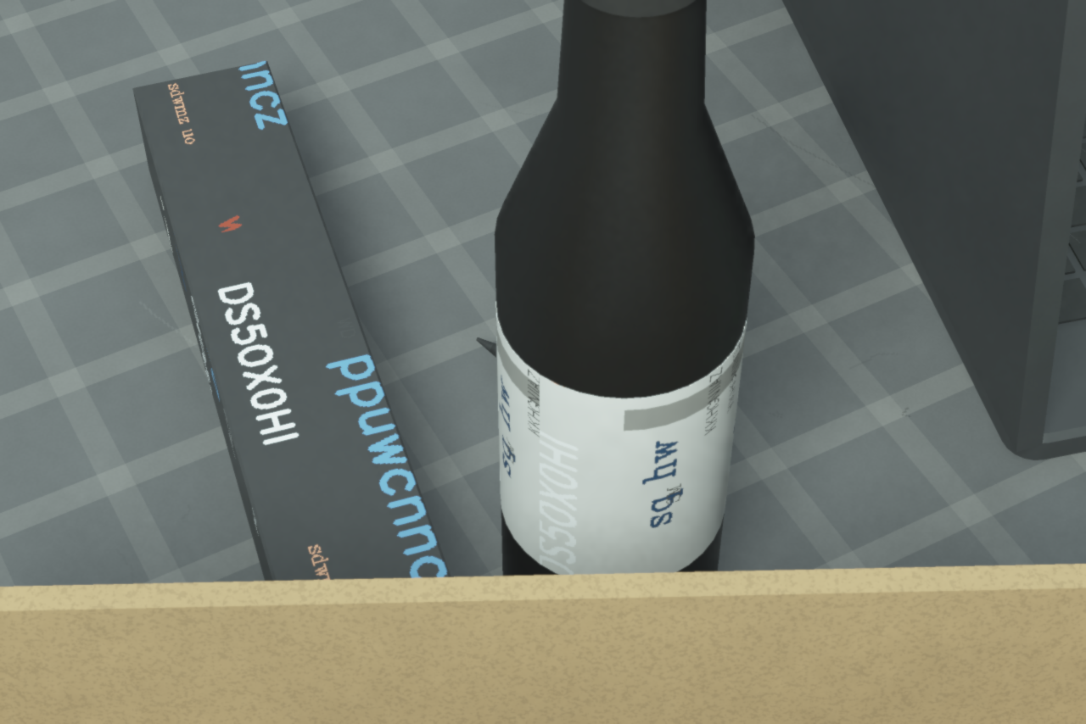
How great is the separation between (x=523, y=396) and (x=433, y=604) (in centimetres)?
7.5

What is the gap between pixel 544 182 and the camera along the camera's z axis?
438 mm

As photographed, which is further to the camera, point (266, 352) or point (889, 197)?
point (889, 197)

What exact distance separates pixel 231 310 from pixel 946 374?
21.8cm

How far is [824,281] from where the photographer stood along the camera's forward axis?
25.32 inches

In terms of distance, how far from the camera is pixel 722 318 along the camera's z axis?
45.4 cm

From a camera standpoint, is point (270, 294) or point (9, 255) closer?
point (270, 294)

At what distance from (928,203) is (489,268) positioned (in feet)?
0.46

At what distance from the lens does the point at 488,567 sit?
570 millimetres

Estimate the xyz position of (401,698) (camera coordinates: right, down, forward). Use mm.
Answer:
(-31, 75, 446)

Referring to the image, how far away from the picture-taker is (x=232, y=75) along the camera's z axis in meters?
0.65

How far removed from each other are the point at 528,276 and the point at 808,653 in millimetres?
103

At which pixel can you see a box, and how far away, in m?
(281, 336), 0.577 m

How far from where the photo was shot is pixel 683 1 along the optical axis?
397 mm

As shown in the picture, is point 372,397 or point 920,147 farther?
point 920,147

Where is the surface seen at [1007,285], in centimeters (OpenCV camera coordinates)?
(12.8, -2.1, 55.4)

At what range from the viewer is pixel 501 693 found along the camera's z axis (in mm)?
446

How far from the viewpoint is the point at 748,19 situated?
0.73m
